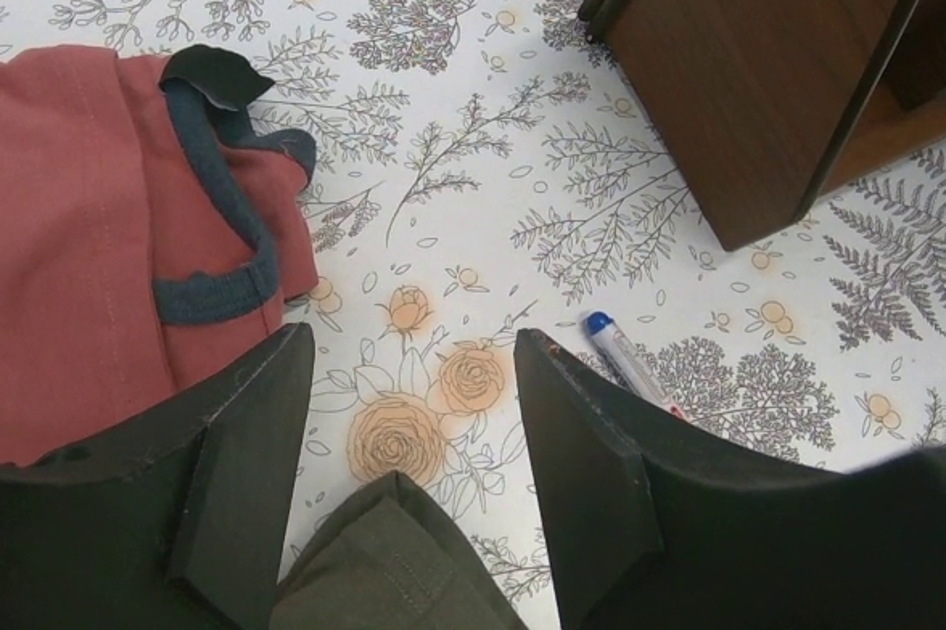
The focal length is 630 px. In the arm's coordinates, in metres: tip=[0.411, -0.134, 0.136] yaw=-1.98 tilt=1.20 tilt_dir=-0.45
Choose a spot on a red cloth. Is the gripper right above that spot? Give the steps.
Red cloth: at (61, 198)
Going straight down, the gripper lands at: (386, 398)
Offset right in the image ≈ -0.124 m
Offset up in the image ≈ 0.065 m
Image right, in the arm's axes = (cos(yaw), sin(yaw)) = (cos(-1.98), sin(-1.98)) = (-0.398, -0.917)
Image up, in the arm's axes = (-sin(yaw), cos(yaw)) = (0.917, -0.398)
Move = offset right × image right + offset up × image up = -0.124 × (-0.398, -0.917) + 0.065 × (0.917, -0.398) = (0.109, 0.088) m
Target = tip + move = (0.411, -0.134) + (0.109, 0.088) = (0.520, -0.046) m
Length of the move = √(0.109² + 0.088²) = 0.140 m
Lined up (within 0.02 m)? 0.140 ≥ 0.02, so no
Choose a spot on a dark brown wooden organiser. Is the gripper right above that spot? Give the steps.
Dark brown wooden organiser: at (755, 2)
Going straight down, the gripper lands at: (386, 398)
Offset right in the image ≈ 0.122 m
Offset up in the image ≈ 0.128 m
Image right, in the arm's axes = (cos(yaw), sin(yaw)) = (cos(-1.98), sin(-1.98)) = (-0.398, -0.917)
Image up, in the arm's axes = (-sin(yaw), cos(yaw)) = (0.917, -0.398)
Move = offset right × image right + offset up × image up = 0.122 × (-0.398, -0.917) + 0.128 × (0.917, -0.398) = (0.069, -0.163) m
Target = tip + move = (0.411, -0.134) + (0.069, -0.163) = (0.480, -0.297) m
Length of the move = √(0.069² + (-0.163)²) = 0.177 m
Lined up (within 0.02 m)? 0.177 ≥ 0.02, so no
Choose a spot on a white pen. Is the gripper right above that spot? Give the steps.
White pen: at (608, 338)
Going straight down, the gripper lands at: (386, 398)
Offset right in the image ≈ 0.091 m
Offset up in the image ≈ 0.024 m
Image right, in the arm's axes = (cos(yaw), sin(yaw)) = (cos(-1.98), sin(-1.98)) = (-0.398, -0.917)
Image up, in the arm's axes = (-sin(yaw), cos(yaw)) = (0.917, -0.398)
Move = offset right × image right + offset up × image up = 0.091 × (-0.398, -0.917) + 0.024 × (0.917, -0.398) = (-0.014, -0.093) m
Target = tip + move = (0.411, -0.134) + (-0.014, -0.093) = (0.397, -0.227) m
Length of the move = √((-0.014)² + (-0.093)²) = 0.094 m
Lined up (within 0.02 m)? 0.094 ≥ 0.02, so no
